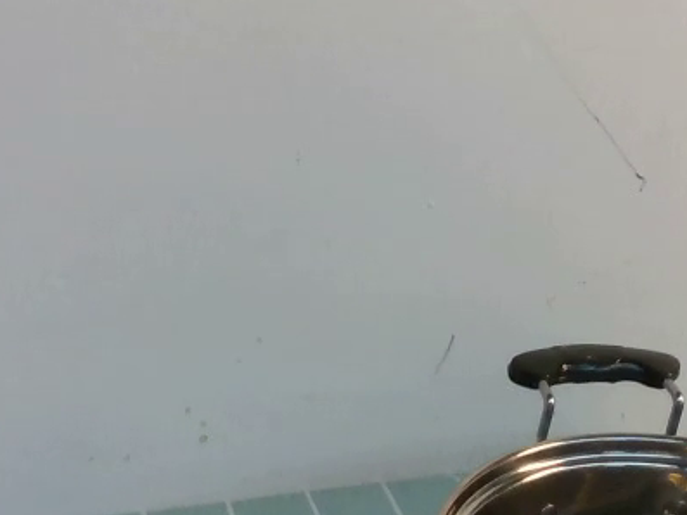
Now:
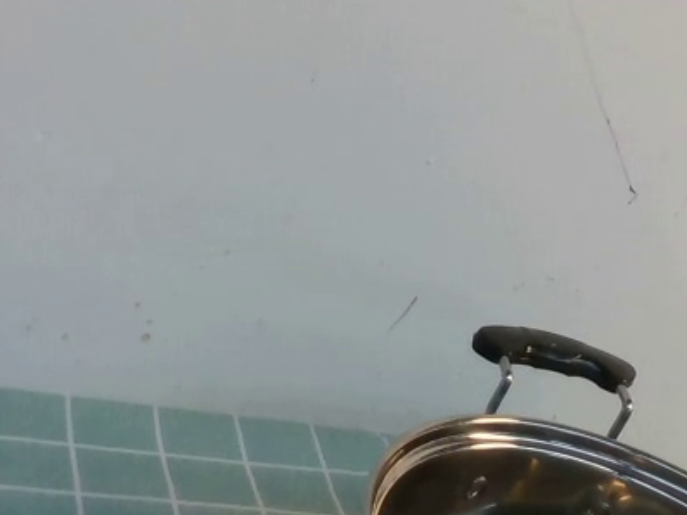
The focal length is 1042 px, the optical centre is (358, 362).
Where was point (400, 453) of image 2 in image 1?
[455, 507]
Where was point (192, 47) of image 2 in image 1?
[176, 160]
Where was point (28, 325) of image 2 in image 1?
[90, 455]
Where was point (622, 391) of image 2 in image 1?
[669, 385]
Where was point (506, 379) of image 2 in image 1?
[548, 403]
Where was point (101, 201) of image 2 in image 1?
[127, 323]
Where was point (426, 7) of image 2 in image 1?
[387, 62]
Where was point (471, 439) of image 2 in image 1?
[522, 473]
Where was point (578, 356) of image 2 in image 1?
[618, 361]
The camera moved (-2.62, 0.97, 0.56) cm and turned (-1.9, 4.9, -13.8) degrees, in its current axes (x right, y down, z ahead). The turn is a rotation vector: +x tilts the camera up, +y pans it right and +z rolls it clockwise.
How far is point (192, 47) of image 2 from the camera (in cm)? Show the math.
In image 1: (176, 160)
Lens distortion: small
With the camera's turn undone = (176, 160) rotated by (1.9, -4.9, 13.8) degrees = (141, 71)
Parallax in x = 141 - 192 = -51 px
Pixels from centre = 141 - 358 = -217 px
Depth = (focal length * move right - pixels from centre * move ahead) / parallax = (1042 * (-2.62) - (-217) * 0.56) / (-51) = (-2730.04 - (-121.52)) / (-51) = -2608.52 / (-51) = 51.1 cm
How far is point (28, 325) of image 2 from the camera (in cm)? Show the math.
In image 1: (90, 455)
Lens distortion: small
With the camera's turn undone = (90, 455) rotated by (1.9, -4.9, 13.8) degrees = (-17, 344)
Parallax in x = -17 - 28 = -45 px
Pixels from centre = -17 - 358 = -375 px
Depth = (focal length * move right - pixels from centre * move ahead) / parallax = (1042 * (-2.62) - (-375) * 0.56) / (-45) = (-2730.04 - (-210)) / (-45) = -2520.04 / (-45) = 56.0 cm
